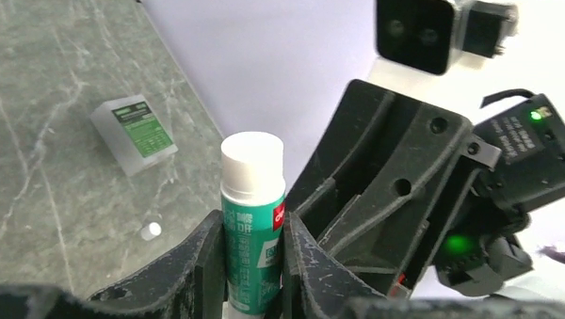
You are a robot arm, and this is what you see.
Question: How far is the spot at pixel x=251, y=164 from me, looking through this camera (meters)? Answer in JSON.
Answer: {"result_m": 0.111}

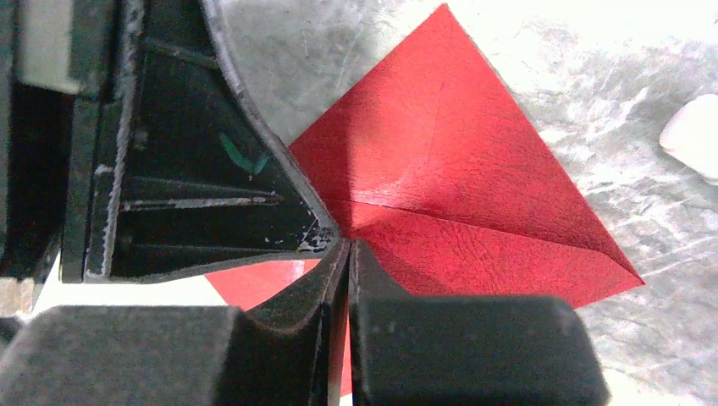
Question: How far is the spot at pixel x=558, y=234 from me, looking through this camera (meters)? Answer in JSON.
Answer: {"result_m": 0.125}

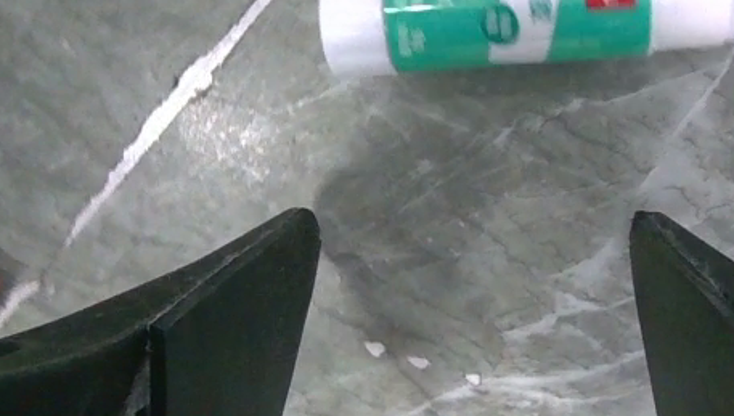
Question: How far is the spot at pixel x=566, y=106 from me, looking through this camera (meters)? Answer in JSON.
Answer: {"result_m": 0.141}

